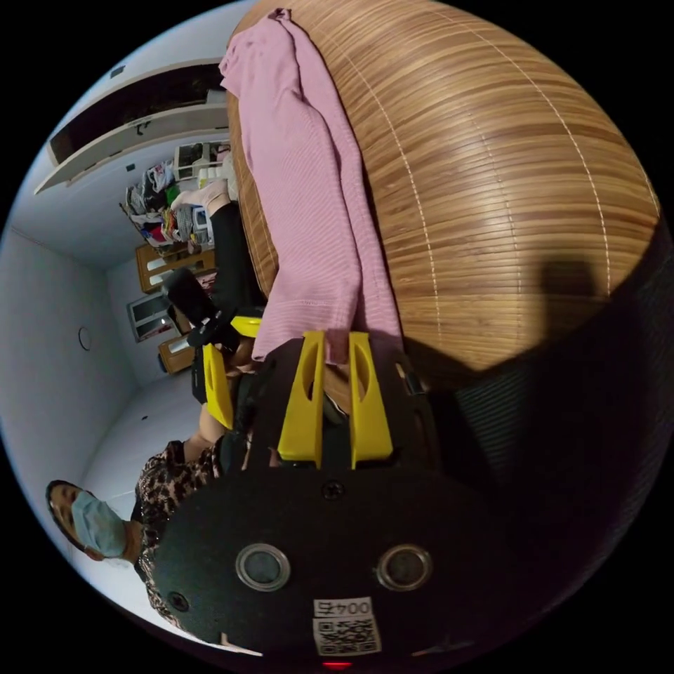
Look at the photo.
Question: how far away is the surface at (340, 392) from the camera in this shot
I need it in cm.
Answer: 33.1 centimetres.

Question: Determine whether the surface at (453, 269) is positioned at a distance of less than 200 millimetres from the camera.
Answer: yes

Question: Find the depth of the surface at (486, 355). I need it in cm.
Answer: About 11.5 centimetres.

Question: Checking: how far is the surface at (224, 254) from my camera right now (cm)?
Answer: Its depth is about 46.2 centimetres.

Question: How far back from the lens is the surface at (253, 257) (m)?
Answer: It's about 0.399 metres away.

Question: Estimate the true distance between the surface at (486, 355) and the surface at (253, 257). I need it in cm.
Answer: Roughly 46.1 centimetres in a straight line.

